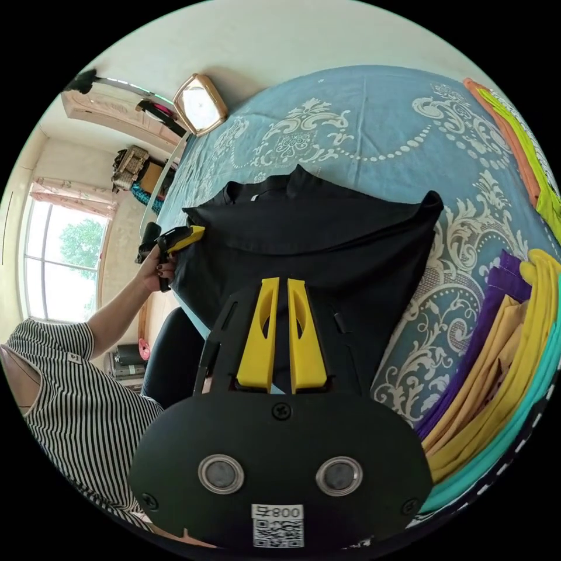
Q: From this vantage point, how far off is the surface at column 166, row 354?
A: It's about 40.0 centimeters away.
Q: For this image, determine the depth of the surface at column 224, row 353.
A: The camera is 6.7 centimeters from the surface at column 224, row 353.
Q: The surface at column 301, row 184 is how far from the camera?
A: Its depth is about 24.0 centimeters.
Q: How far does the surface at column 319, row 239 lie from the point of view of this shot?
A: I'd estimate 22.0 centimeters.
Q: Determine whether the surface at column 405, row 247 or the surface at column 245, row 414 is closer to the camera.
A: That would be the surface at column 245, row 414.
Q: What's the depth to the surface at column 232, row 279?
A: It's 32.1 centimeters away.
